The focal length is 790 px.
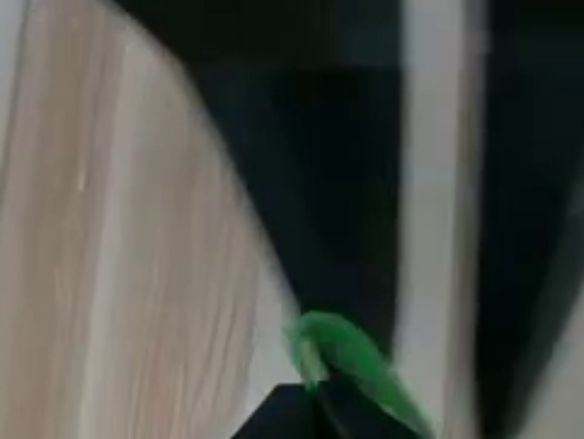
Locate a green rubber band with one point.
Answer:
[338,357]

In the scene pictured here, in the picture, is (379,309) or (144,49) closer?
(379,309)

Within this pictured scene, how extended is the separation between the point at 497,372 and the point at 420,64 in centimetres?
10.1

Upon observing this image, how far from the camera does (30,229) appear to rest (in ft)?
0.680

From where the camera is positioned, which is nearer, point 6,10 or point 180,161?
point 180,161

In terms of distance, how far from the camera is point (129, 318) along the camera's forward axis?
191mm

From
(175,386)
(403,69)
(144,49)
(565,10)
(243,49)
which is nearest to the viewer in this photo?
(565,10)

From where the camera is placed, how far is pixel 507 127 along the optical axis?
0.088 m

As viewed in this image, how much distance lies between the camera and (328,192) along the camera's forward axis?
107mm

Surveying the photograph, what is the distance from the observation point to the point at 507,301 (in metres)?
0.095

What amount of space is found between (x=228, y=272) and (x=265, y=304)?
0.040 feet

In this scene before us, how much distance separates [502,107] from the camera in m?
0.088

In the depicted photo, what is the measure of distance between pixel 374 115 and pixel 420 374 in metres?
0.069

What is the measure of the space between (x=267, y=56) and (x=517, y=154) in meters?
0.033

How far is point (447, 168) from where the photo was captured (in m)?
0.176

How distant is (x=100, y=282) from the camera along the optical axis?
19.6 centimetres

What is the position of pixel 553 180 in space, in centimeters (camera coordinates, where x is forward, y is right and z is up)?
(8.8, 2.8, 0.4)

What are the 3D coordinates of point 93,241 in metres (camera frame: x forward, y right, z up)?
(0.200, -0.051, -0.006)
